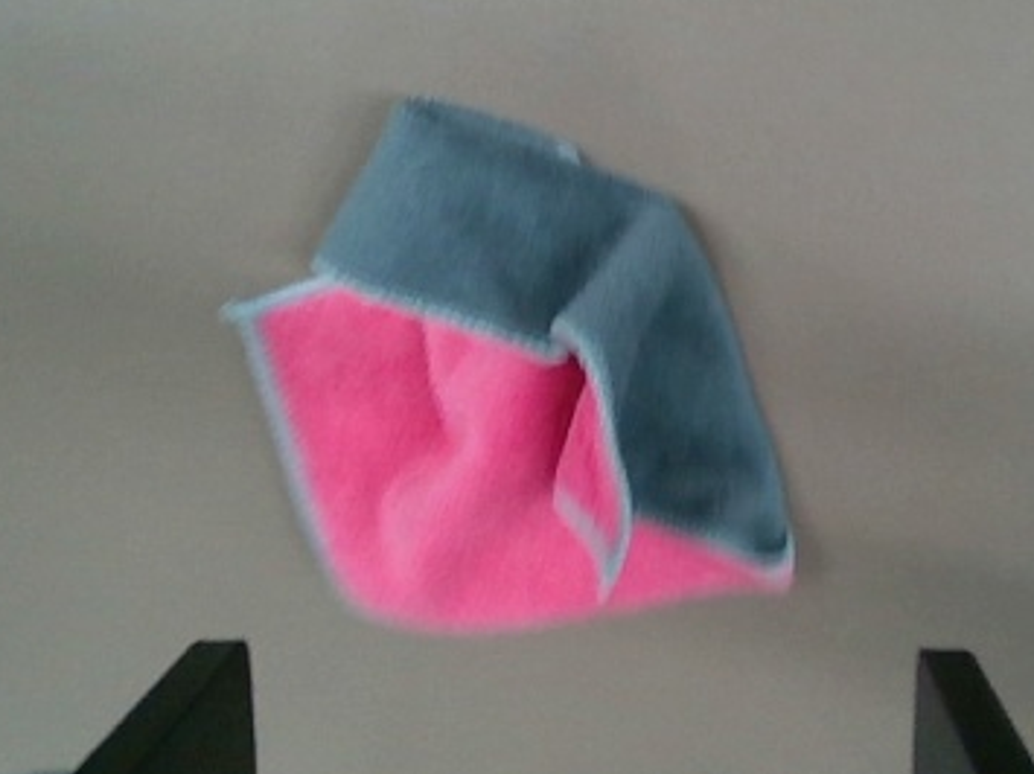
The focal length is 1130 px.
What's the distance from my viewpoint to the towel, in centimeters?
Around 35.0 cm.
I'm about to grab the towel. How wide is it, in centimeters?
Around 15.8 cm.
